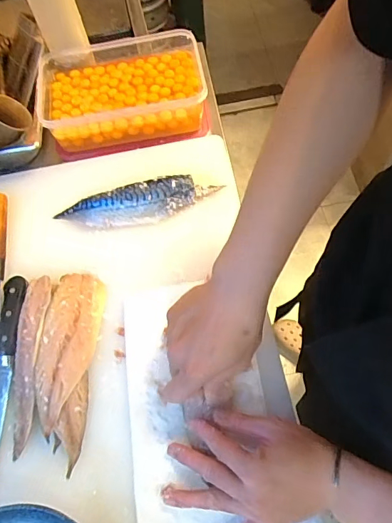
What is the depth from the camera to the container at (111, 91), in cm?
67.0
